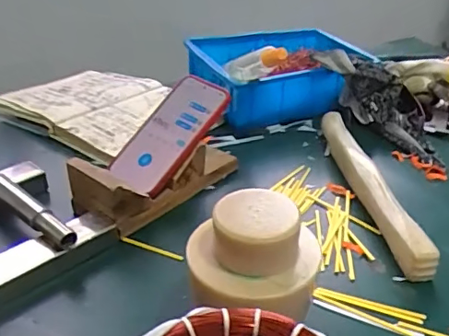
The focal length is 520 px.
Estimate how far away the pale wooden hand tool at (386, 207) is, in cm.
66.7
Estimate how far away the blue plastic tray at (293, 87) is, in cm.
87.6
